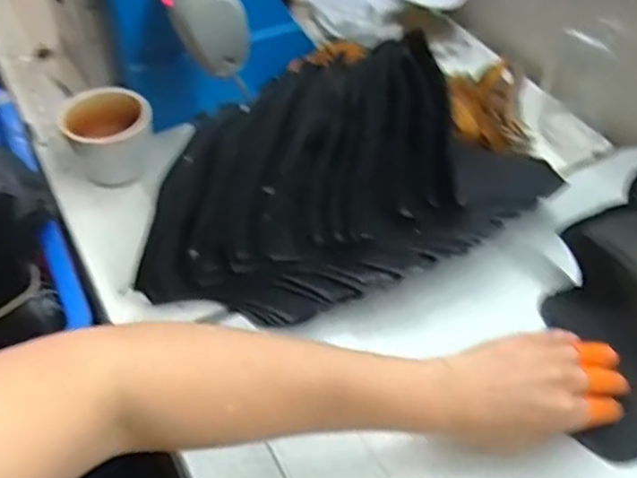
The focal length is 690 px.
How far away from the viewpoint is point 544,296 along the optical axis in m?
0.580

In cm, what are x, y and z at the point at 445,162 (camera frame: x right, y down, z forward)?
(10.1, -6.0, 54.5)

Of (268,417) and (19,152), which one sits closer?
(268,417)

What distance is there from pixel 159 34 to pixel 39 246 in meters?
0.225

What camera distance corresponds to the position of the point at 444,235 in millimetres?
549

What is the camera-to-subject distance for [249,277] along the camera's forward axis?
0.555m

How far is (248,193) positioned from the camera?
51.5 centimetres

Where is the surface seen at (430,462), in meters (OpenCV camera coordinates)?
(0.079, 0.157, 0.481)

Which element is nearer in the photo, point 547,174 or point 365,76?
point 365,76

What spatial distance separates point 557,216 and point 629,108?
0.606 ft

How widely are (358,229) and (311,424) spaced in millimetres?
176

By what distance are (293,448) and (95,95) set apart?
375 millimetres

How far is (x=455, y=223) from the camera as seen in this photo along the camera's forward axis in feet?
1.838

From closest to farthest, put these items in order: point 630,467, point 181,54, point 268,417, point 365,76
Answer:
point 268,417 → point 630,467 → point 365,76 → point 181,54

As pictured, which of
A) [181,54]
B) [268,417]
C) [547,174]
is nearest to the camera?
[268,417]

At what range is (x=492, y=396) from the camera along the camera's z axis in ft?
1.392

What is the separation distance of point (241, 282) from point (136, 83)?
0.813 ft

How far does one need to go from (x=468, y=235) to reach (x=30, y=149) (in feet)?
1.471

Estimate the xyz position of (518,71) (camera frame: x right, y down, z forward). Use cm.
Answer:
(20.5, -17.1, 70.5)

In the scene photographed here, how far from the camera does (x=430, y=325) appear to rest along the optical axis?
573 millimetres

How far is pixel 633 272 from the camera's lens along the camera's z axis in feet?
1.678

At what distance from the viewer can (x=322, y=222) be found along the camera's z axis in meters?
0.525

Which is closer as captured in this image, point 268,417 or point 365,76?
point 268,417
